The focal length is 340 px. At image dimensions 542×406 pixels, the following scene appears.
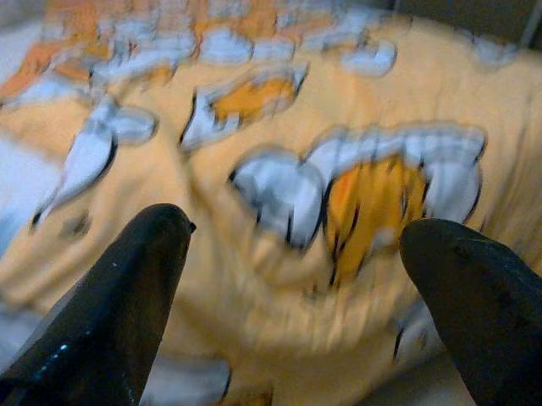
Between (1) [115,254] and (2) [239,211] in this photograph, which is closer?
(1) [115,254]

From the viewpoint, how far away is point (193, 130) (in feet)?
1.379

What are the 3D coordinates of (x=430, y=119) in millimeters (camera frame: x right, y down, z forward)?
(204, -105, 437)

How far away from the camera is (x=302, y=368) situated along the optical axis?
1.196ft

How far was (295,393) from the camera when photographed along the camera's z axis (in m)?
0.391

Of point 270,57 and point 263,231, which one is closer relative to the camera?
point 263,231

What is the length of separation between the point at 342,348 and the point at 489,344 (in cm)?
33.3

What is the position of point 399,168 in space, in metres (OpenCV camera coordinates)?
(0.146, -0.037, 0.390)

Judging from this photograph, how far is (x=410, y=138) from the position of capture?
41.4 centimetres

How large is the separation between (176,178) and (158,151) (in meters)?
0.038

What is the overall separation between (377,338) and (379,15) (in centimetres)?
77.1

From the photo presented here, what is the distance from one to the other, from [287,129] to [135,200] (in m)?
0.197

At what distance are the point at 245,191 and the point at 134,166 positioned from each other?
0.106 meters

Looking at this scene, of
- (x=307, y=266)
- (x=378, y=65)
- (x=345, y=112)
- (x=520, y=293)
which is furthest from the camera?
(x=378, y=65)

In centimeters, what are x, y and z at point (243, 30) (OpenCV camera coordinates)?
(-6.4, -40.7, 81.1)

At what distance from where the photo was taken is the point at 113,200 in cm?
30.4

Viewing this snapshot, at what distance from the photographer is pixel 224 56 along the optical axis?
0.661 metres

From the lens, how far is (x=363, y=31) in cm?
73.0

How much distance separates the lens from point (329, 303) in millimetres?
375

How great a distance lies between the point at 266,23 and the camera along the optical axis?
84.8cm

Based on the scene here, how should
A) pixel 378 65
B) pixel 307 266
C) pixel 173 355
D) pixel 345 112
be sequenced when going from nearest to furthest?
pixel 173 355
pixel 307 266
pixel 345 112
pixel 378 65

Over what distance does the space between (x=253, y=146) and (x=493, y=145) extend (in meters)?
0.298

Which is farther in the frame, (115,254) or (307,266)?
(307,266)
